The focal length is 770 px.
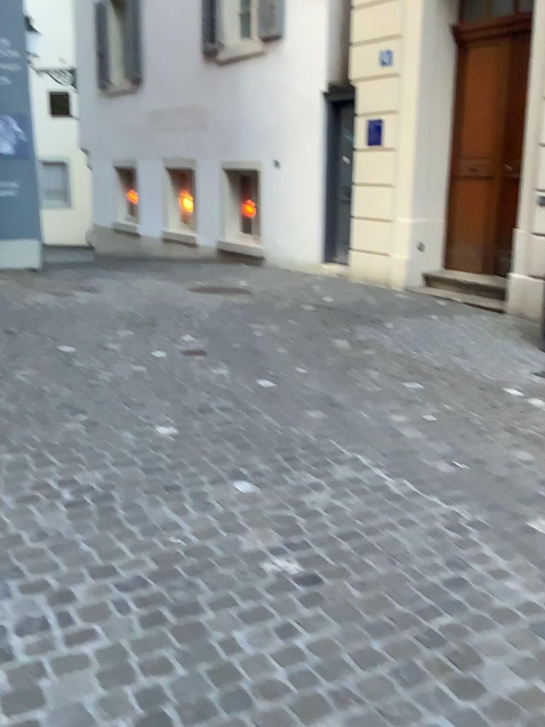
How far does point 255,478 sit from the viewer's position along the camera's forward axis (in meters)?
3.25

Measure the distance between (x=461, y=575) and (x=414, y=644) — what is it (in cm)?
47

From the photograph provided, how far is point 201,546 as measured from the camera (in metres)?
2.65

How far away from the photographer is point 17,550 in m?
2.56

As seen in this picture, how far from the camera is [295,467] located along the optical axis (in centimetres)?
341

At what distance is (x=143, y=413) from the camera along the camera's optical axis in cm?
391

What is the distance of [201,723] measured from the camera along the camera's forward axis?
6.02 ft

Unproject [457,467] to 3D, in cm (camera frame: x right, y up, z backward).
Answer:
(87, -49, -360)

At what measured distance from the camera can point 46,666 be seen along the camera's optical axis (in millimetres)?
1989

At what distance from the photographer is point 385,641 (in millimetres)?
2204

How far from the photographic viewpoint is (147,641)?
2.12 metres

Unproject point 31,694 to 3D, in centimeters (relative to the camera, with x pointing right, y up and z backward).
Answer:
(-58, -80, -188)

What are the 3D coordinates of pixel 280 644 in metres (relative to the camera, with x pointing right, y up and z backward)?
(0.02, -0.77, -2.13)

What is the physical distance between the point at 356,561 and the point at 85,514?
3.28ft

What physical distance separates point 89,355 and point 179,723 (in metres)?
3.26
